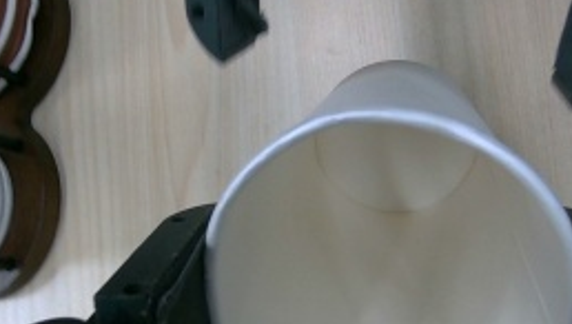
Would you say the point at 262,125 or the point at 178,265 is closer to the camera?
the point at 178,265

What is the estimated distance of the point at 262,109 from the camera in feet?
0.765

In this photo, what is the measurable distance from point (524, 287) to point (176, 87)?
20.8 cm

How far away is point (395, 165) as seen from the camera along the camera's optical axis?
154 millimetres

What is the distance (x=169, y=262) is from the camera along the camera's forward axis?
0.071 m

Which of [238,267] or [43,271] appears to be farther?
[43,271]

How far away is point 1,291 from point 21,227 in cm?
3.7

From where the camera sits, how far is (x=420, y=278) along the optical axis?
0.392 feet

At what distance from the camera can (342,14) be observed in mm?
224

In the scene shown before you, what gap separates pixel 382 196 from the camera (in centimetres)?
16.0

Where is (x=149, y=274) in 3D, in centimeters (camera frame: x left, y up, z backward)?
(1.9, -1.6, -6.8)

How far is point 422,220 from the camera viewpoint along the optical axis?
0.496ft

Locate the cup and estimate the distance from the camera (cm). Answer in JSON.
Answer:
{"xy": [393, 300], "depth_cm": 11.3}

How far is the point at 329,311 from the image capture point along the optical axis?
105mm

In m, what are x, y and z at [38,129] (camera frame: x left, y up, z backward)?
(0.141, 0.018, -0.295)

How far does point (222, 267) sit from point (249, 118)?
157 millimetres

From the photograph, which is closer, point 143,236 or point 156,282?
point 156,282

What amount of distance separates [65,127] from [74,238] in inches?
2.49
